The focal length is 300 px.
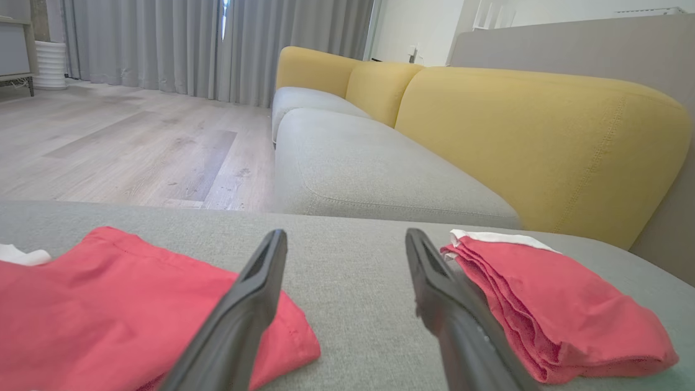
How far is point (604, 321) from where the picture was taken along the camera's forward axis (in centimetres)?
23.7

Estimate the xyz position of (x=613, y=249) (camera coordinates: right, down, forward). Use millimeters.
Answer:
(500, 100, 553)

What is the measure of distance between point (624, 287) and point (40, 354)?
22.37 inches

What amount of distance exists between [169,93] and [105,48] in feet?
2.241

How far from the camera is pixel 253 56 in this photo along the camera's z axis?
3223 mm

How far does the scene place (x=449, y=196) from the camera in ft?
2.254

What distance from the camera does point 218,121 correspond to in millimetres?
2378

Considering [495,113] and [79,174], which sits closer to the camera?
[495,113]

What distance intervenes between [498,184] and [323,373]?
2.745 ft

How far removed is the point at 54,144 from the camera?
1379 mm

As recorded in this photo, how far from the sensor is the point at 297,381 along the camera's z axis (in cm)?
17.7

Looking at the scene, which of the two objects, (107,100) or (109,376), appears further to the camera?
(107,100)

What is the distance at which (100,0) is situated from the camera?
2754 mm

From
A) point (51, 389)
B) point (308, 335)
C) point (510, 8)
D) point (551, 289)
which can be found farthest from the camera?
point (510, 8)

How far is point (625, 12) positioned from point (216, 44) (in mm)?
3198

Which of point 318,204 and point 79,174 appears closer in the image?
point 318,204

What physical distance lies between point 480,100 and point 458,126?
0.119 meters

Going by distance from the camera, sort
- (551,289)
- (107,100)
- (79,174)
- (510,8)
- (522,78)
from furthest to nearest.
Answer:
1. (107,100)
2. (510,8)
3. (79,174)
4. (522,78)
5. (551,289)

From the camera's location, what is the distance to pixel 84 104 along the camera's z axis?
2.104 meters

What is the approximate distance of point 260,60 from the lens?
10.666 feet

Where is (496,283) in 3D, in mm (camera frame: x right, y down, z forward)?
(127, 75, 253)

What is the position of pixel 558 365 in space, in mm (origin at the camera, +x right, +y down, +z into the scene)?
(153, 122, 208)

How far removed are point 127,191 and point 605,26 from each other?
1.723 m
